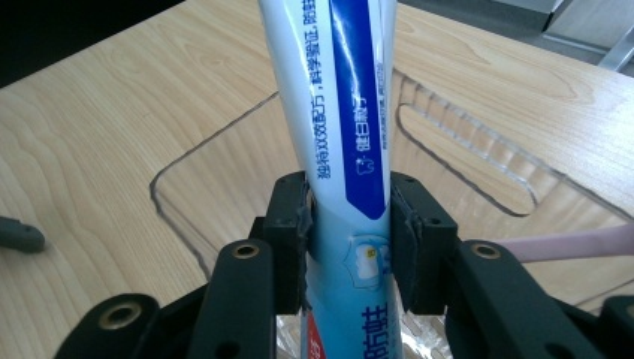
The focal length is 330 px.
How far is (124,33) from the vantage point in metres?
0.403

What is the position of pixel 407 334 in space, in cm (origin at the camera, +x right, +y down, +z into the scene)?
(4.6, 7.9, 16.4)

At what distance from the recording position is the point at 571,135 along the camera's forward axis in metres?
0.229

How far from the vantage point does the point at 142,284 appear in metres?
0.200

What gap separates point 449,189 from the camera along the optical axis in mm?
215

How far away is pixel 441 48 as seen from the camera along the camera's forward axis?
306mm

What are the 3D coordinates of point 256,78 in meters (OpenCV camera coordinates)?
(-0.058, -0.097, 0.313)

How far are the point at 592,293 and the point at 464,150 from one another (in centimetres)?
11.0

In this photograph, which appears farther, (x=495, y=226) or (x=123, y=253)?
(x=123, y=253)

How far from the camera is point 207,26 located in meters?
0.389

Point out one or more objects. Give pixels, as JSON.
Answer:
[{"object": "pink handle", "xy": [568, 243]}, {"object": "clear plastic holder", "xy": [449, 141]}]

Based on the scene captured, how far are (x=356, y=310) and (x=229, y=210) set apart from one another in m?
0.157

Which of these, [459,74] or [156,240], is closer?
[156,240]

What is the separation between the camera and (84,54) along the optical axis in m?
0.386

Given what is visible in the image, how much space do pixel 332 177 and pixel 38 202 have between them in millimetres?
280

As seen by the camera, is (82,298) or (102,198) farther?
(102,198)

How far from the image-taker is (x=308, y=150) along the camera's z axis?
0.083m

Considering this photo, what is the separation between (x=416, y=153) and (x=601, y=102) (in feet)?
0.485
